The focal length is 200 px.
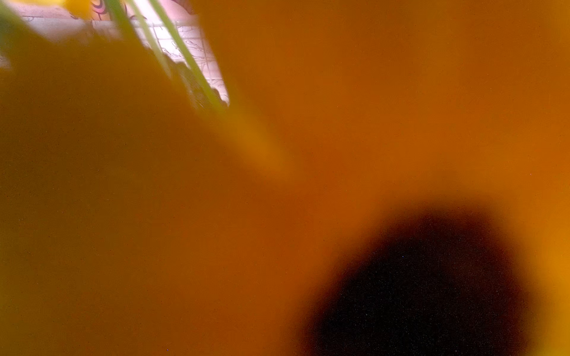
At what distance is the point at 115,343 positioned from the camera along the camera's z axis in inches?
1.63

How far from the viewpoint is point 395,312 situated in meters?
0.063

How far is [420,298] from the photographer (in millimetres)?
62

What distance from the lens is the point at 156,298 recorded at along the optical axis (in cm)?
4.4

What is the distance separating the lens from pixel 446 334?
2.29 inches

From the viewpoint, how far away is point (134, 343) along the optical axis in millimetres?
42

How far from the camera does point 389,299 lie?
6.5 cm

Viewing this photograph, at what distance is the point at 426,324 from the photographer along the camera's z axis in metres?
0.061

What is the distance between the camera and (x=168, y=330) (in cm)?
4.4
